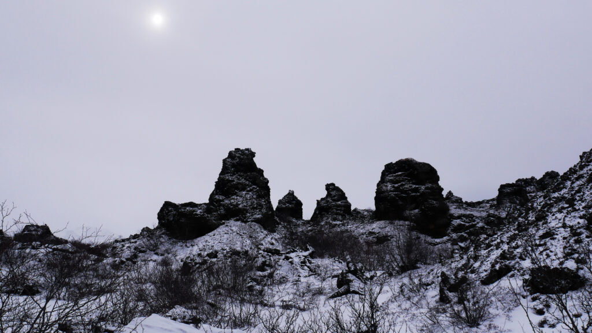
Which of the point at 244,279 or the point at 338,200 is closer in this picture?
the point at 244,279

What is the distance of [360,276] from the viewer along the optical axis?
17.5 meters

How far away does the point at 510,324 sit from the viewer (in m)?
8.12

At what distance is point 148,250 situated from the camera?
28656 mm

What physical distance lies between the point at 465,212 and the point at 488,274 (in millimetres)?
31770

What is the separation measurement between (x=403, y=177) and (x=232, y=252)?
2598 cm

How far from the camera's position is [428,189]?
37.1 metres

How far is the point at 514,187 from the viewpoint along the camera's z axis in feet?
146

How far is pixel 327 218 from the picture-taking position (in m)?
48.4

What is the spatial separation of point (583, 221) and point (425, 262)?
12.7 meters

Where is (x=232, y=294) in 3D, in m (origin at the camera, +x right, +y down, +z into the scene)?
(-3.52, 7.12, 15.48)

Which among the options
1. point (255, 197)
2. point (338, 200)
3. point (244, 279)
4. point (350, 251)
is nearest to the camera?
point (244, 279)

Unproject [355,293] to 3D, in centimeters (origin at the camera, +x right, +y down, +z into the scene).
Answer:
(311, 660, 1448)

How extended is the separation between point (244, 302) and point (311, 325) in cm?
522

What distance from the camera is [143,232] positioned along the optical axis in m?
32.9

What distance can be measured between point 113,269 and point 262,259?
1180cm

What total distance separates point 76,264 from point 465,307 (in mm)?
13711

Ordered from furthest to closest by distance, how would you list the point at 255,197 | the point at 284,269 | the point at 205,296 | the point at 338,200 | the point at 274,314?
the point at 338,200
the point at 255,197
the point at 284,269
the point at 205,296
the point at 274,314

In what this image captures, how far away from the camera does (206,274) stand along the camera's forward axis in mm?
20156

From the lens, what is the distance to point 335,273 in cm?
2030

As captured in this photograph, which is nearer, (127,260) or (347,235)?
(127,260)

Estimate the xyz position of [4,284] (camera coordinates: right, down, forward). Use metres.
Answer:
(-5.60, 2.26, 5.34)

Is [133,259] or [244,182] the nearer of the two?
[133,259]
